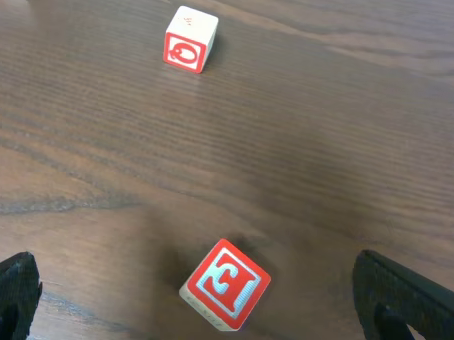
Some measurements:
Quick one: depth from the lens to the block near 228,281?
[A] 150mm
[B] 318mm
[A]
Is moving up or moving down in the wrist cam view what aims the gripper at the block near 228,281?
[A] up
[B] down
[B]
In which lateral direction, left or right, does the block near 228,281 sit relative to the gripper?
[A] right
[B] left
[A]
